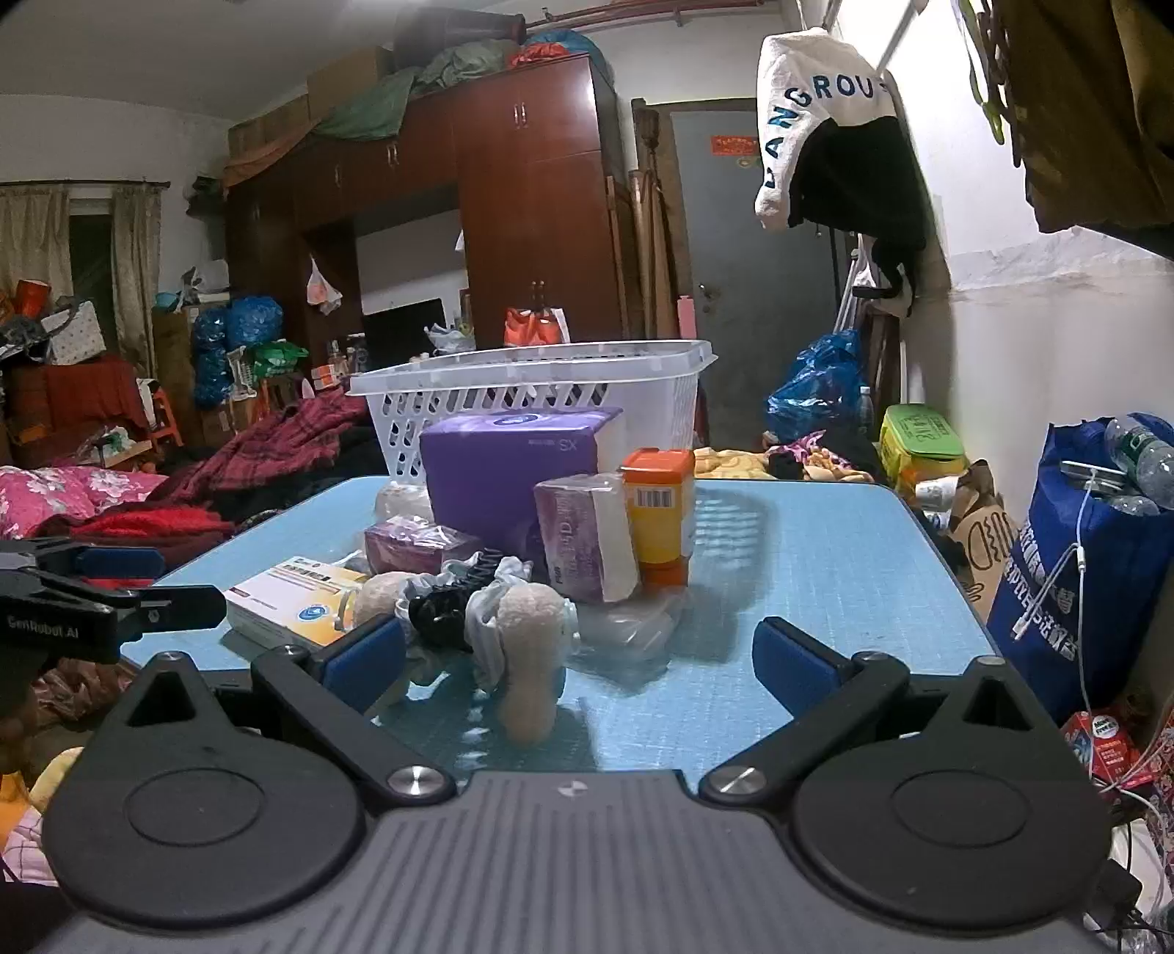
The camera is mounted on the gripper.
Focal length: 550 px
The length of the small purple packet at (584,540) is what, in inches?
I'd put the small purple packet at (584,540) at 2.5 in.
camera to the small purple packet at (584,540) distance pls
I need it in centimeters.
About 26.3 cm from the camera.
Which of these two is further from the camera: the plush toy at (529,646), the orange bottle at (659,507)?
The orange bottle is deeper.
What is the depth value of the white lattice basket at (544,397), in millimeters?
Somewhere near 357 mm.
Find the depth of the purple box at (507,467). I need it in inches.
Around 12.2 in.
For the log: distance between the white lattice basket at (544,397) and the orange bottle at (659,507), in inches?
I'd say 5.0 in.
